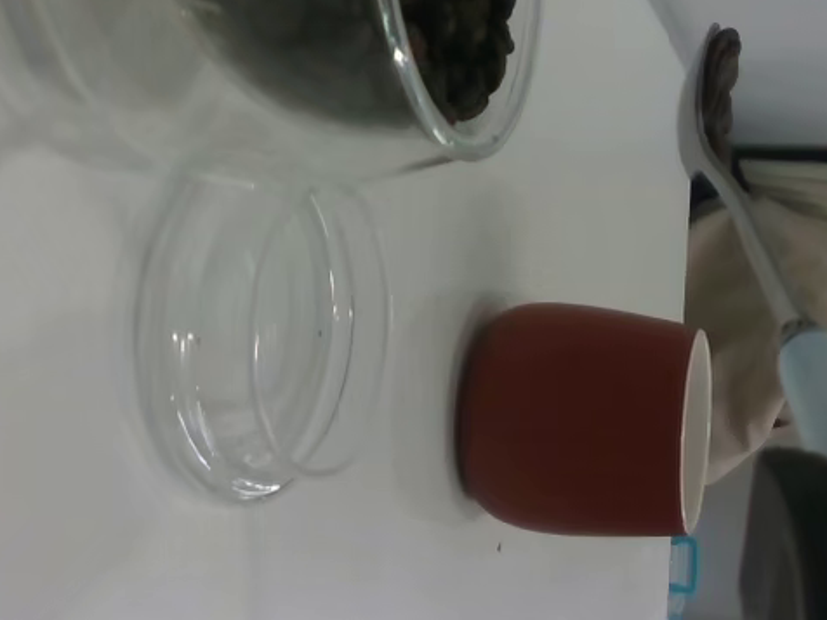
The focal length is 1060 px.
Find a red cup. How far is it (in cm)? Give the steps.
Pixel: (582, 402)
Endpoints: (575, 534), (591, 307)
Apparent size = √((591 − 575)² + (534 − 307)²) = 228 px
Physical size ≈ 8.9 cm
Depth = focal length × physical size ÷ apparent size = 1060 × 8.9 ÷ 228 = 41.4 cm
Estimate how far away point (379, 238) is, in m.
0.344
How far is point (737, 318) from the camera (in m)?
1.236
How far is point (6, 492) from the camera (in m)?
0.200
